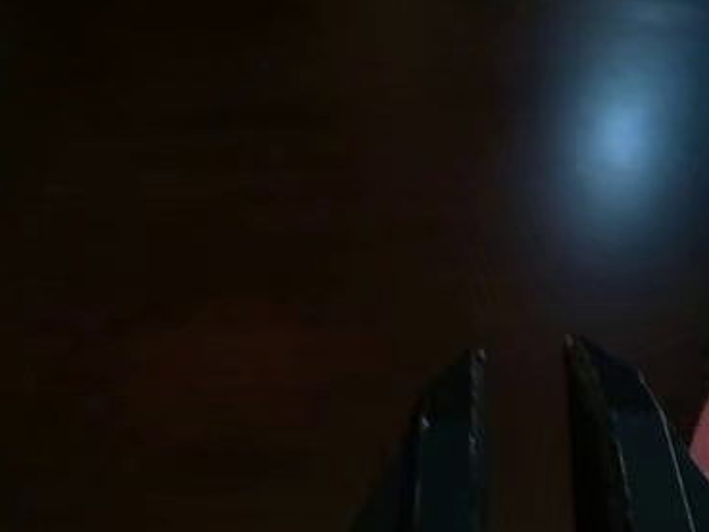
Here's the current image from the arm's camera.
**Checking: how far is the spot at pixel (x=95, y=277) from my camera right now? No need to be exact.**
around 25 centimetres

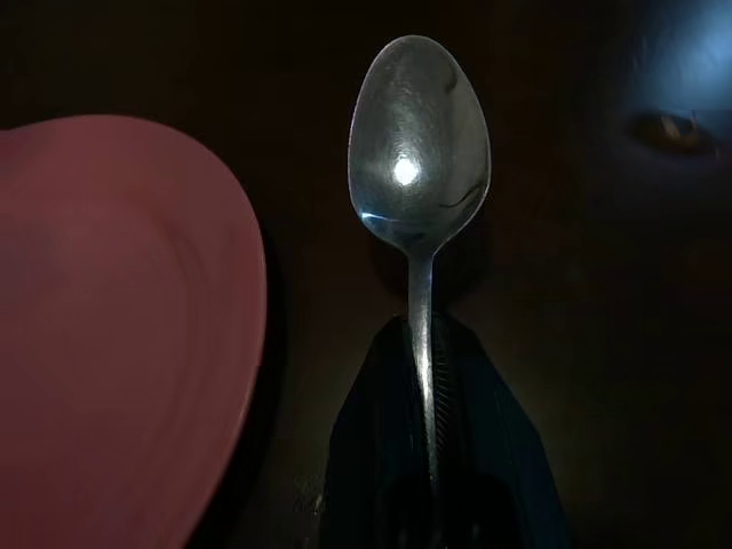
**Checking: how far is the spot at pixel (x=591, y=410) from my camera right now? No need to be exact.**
around 11 centimetres

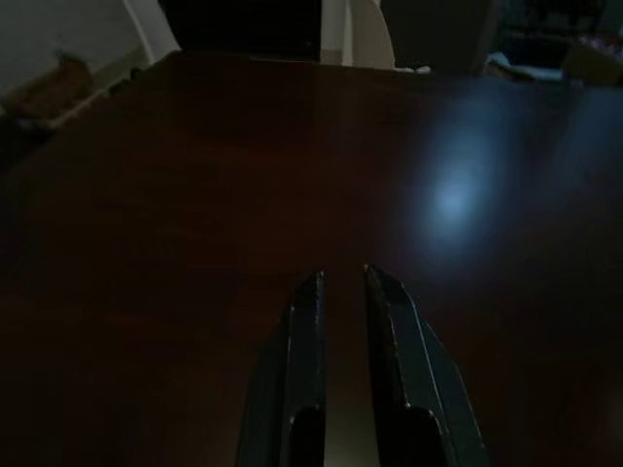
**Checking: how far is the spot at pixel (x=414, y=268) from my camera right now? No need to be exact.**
around 27 centimetres

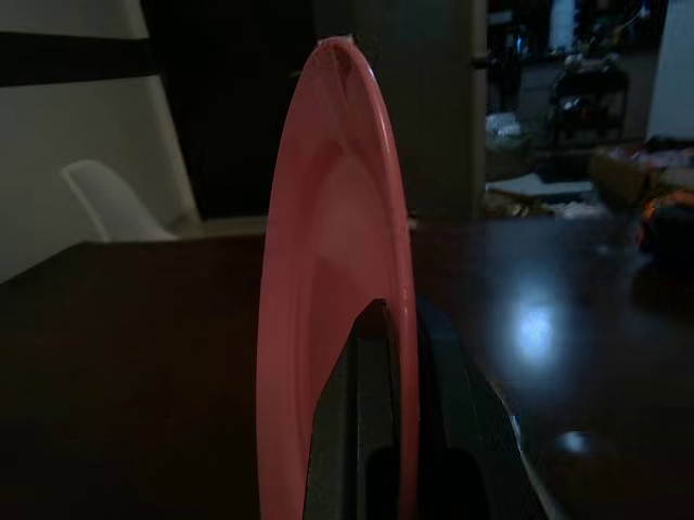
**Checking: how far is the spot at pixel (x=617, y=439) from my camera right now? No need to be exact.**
around 28 centimetres

